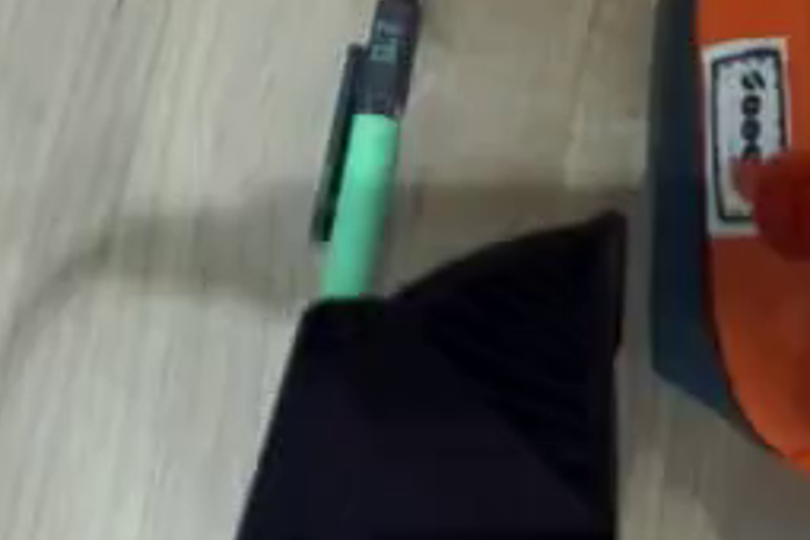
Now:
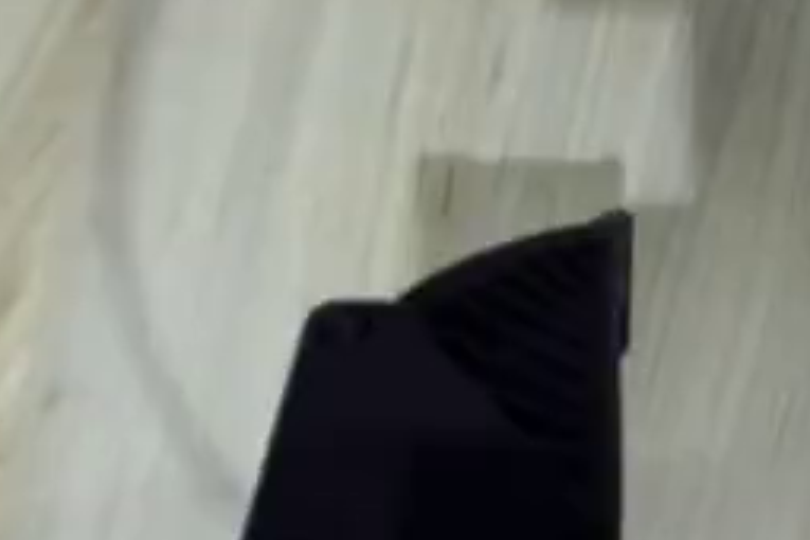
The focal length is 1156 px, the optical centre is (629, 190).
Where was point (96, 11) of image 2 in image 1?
out of view
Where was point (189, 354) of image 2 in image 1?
out of view
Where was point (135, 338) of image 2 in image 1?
out of view
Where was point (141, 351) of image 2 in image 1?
out of view
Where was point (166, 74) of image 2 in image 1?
out of view
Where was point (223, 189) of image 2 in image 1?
out of view
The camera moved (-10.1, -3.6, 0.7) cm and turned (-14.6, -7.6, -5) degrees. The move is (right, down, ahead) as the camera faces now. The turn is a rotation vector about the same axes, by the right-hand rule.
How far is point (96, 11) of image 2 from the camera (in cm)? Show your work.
Match in image 1: out of view, so can't triangulate
Estimated depth: about 25.3 cm
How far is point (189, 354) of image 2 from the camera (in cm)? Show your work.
Match in image 1: out of view, so can't triangulate
Estimated depth: about 26.1 cm
